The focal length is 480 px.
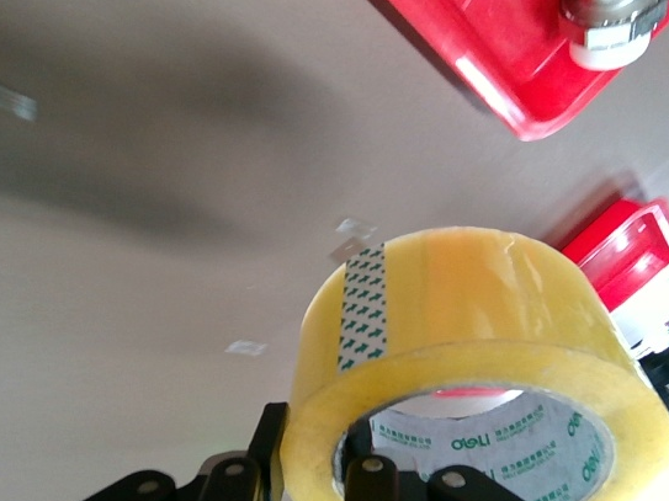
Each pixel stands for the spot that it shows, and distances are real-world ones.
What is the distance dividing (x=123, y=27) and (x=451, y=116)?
7.44 inches

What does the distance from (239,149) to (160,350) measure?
16.3 cm

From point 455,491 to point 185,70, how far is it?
0.186 m

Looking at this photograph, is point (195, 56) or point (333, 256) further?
point (333, 256)

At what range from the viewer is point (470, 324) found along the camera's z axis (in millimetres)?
114

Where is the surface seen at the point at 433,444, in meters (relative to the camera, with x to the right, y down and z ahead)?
(0.040, 0.079, 0.192)

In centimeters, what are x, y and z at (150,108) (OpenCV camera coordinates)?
(-7.9, -6.1, 20.7)

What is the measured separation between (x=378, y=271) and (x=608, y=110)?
32.4cm

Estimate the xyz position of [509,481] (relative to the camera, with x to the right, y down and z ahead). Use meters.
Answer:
(0.064, 0.085, 0.173)

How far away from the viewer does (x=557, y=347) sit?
0.109 metres

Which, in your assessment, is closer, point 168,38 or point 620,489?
point 620,489

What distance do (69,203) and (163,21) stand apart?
3.75 inches

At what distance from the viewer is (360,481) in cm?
11.1

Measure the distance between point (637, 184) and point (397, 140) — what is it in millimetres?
345

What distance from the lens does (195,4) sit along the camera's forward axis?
186 mm

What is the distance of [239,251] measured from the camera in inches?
11.59

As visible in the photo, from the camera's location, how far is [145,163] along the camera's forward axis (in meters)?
0.225

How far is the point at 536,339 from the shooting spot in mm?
110

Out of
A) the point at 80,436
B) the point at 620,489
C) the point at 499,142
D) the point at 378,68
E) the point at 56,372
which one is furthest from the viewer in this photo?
the point at 80,436

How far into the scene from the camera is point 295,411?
130 mm

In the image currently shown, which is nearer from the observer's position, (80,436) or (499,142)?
(499,142)

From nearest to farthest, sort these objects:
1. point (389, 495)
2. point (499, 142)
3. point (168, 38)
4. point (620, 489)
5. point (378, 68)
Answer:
point (389, 495) < point (620, 489) < point (168, 38) < point (378, 68) < point (499, 142)

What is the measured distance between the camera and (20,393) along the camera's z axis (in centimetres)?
29.8
